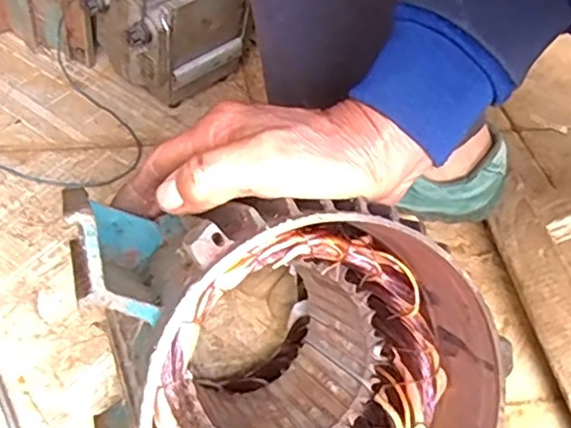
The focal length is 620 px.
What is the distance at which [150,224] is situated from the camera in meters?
0.334

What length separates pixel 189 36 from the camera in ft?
1.977

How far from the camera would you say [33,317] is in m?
0.497

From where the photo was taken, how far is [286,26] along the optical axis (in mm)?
445

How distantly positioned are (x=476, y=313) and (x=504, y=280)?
303mm

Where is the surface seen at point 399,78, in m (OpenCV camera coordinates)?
(0.051, -0.063, 0.283)

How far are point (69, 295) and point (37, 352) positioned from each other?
2.10 inches

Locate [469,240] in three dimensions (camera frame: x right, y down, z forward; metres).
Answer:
(0.173, 0.022, 0.610)

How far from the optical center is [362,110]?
0.289 meters

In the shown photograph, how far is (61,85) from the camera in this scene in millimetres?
672

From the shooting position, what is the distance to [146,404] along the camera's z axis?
24.2 centimetres

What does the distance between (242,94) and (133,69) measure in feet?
0.473

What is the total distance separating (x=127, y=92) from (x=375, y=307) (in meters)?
0.447

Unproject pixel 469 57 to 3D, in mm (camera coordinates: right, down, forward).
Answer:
(83, -72, 284)

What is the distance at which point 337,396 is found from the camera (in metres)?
0.366

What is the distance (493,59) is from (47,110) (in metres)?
0.502

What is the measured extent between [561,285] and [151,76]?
1.372 feet

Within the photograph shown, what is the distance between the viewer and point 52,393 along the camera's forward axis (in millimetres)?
462
